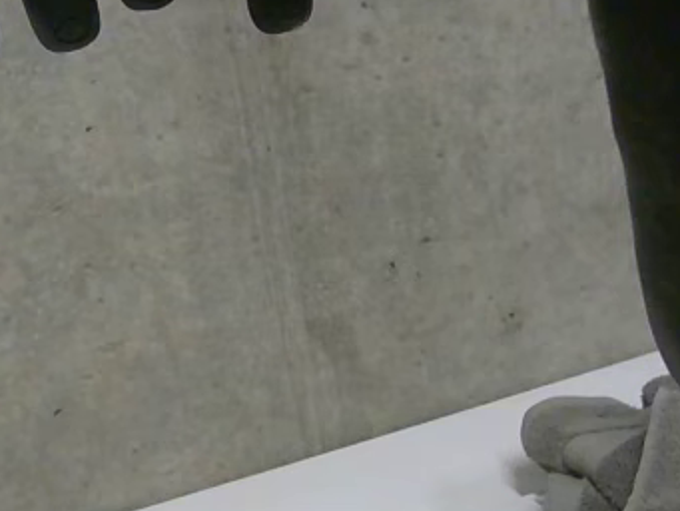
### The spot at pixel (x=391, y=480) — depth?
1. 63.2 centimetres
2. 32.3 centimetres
1

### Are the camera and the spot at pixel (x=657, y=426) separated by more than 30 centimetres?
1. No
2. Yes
2

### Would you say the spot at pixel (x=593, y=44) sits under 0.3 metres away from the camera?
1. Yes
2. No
2

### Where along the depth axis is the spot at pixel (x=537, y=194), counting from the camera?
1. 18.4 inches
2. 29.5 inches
2

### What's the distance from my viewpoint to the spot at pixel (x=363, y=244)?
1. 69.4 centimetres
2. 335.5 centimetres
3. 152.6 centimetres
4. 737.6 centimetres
1

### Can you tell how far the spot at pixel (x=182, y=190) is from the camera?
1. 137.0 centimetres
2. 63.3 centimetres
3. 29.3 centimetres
2

